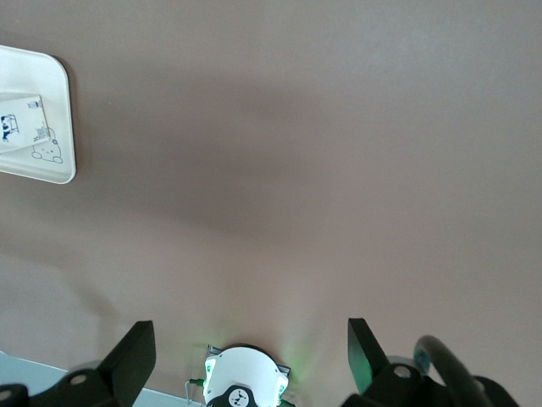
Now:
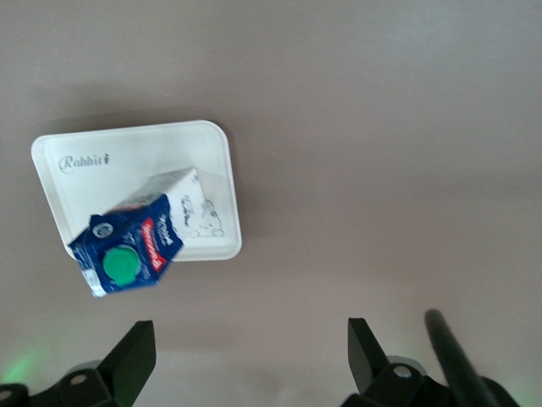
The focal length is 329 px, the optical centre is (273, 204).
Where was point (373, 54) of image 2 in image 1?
[194, 37]
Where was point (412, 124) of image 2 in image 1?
[221, 107]
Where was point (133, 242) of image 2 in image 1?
out of view
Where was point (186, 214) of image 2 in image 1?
[6, 130]
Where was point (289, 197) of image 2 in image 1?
[118, 144]
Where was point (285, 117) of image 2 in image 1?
[119, 72]
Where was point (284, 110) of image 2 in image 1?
[118, 66]
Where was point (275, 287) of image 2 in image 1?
[103, 220]
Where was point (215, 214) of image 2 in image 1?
[56, 142]
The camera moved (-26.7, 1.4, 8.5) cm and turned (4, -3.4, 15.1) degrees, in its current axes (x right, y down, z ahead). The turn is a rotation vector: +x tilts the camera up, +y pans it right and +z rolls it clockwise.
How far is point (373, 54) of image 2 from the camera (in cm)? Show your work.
Match in image 1: (194, 37)
Lens distortion: small
Without the rotation = (194, 37) rotated by (-4, 3.4, -15.1) degrees = (180, 89)
Disparity in x = 180 − 373 = -193 px
Pixels from centre = 180 − 273 = -93 px
Depth = (focal length × move right − pixels from centre × move ahead) ÷ disparity = (329 × (-26.7) − (-93) × 8.5) ÷ (-193) = (-8784.3 − (-790.5)) ÷ (-193) = -7993.8 ÷ (-193) = 41.4 cm
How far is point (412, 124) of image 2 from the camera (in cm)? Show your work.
Match in image 1: (221, 107)
Lens distortion: small
Without the rotation = (221, 107) rotated by (-4, 3.4, -15.1) degrees = (221, 146)
Disparity in x = 221 − 412 = -191 px
Pixels from centre = 221 − 273 = -52 px
Depth = (focal length × move right − pixels from centre × move ahead) ÷ disparity = (329 × (-26.7) − (-52) × 8.5) ÷ (-191) = (-8784.3 − (-442)) ÷ (-191) = -8342.3 ÷ (-191) = 43.7 cm
